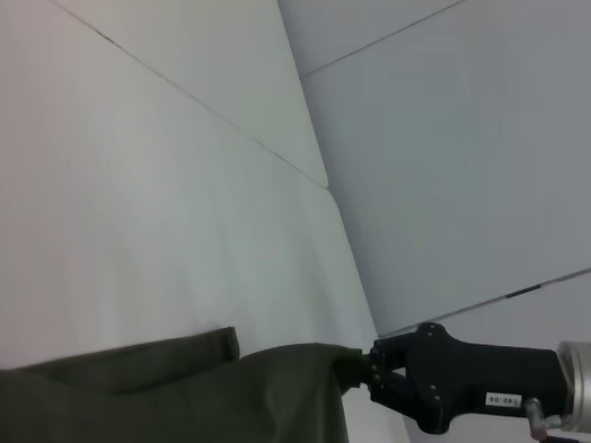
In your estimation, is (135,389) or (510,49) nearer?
(135,389)

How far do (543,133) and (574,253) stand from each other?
148 millimetres

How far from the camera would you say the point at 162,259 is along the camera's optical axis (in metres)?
0.441

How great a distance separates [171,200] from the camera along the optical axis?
481 millimetres

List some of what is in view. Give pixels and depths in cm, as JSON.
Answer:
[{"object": "shirt", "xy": [156, 416], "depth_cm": 36.5}, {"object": "worktop", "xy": [122, 202], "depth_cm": 42.2}]

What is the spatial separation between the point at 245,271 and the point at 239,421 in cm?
15.3

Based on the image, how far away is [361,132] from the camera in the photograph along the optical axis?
923mm

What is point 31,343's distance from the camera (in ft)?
1.014

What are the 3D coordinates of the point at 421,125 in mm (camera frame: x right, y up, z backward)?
(163, 124, -891)

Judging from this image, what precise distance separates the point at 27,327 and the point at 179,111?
0.909ft

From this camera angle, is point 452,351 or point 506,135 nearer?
point 452,351

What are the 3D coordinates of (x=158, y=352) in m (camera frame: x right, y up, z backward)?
(-0.078, -0.075, -0.393)

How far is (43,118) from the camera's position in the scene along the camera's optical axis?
0.379 metres

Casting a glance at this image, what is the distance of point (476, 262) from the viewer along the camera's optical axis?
83.9 centimetres

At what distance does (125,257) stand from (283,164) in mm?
370

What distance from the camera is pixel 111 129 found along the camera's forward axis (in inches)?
17.37

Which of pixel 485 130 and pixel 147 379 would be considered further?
pixel 485 130

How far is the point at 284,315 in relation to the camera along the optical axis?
0.595 metres
